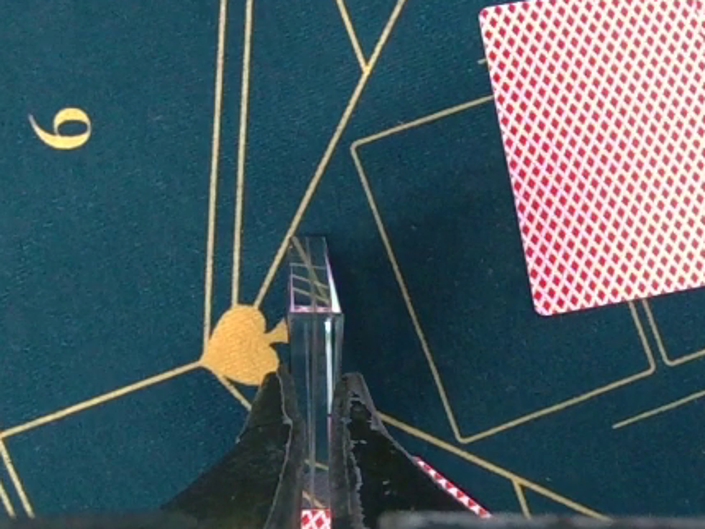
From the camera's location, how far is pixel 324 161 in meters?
0.199

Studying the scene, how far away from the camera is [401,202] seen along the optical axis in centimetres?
20.0

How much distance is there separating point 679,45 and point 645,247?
5.9cm

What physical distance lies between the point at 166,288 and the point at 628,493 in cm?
14.1

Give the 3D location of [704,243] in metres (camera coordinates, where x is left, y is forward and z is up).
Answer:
(-0.100, 0.206, 0.006)

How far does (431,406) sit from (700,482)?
3.16 inches

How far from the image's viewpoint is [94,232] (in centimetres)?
19.2

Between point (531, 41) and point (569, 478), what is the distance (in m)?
0.124

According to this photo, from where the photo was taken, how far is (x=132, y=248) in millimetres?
193

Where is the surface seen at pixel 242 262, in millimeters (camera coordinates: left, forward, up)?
(30, 195, 1)

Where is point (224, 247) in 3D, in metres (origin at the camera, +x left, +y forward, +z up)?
(0.035, 0.195, 0.005)

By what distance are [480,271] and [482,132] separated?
0.039 meters

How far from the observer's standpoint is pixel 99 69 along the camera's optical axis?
0.195 metres

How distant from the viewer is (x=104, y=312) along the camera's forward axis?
19.1cm

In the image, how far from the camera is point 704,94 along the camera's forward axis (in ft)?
0.687

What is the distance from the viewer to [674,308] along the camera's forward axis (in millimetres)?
205

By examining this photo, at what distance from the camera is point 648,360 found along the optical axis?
203mm

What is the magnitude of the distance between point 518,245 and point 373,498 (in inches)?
5.22
